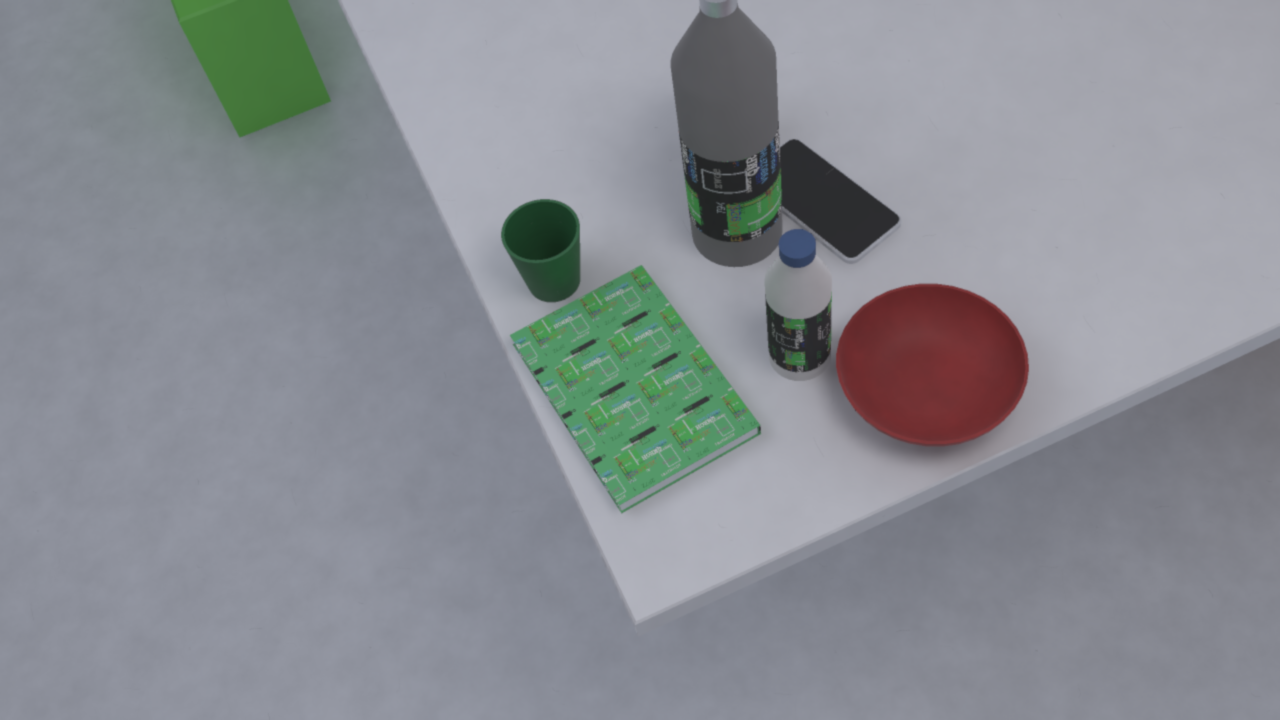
Estimate the distance between the camera and the cup at (545, 240). Answer in a sentence.
=> The depth of the cup at (545, 240) is 4.4 feet.
Give the depth of the point at (1068, 161) relative to the camera. Answer in a sentence.
=> The point at (1068, 161) is at a depth of 4.5 feet.
Report the depth value at the phone at (832, 204). Answer in a sentence.
=> From the look of it, the phone at (832, 204) is 4.4 feet from the camera.
How far into the scene is the bottle at (798, 308), counting from the camera? Answer in a sentence.
=> The depth of the bottle at (798, 308) is 3.8 feet.
Quick one: depth of the book at (634, 387)? Answer in a sentence.
=> Seen from the camera, the book at (634, 387) lies at a depth of 4.1 feet.
